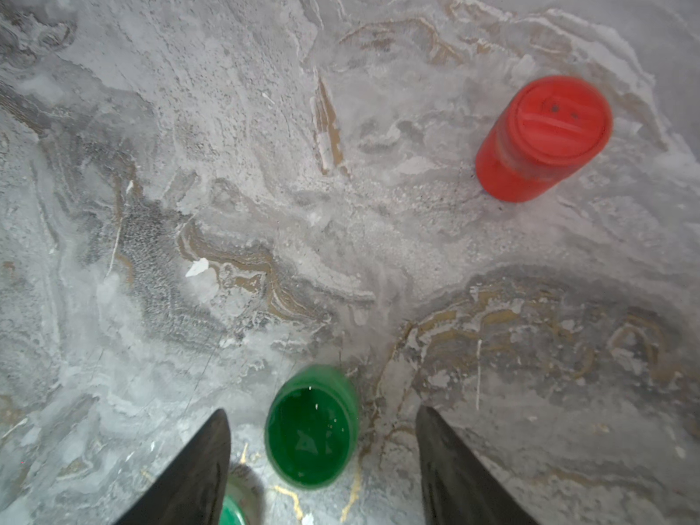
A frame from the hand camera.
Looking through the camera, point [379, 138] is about 149 mm away.
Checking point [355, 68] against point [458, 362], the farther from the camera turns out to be point [355, 68].
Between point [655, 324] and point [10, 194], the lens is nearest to point [655, 324].
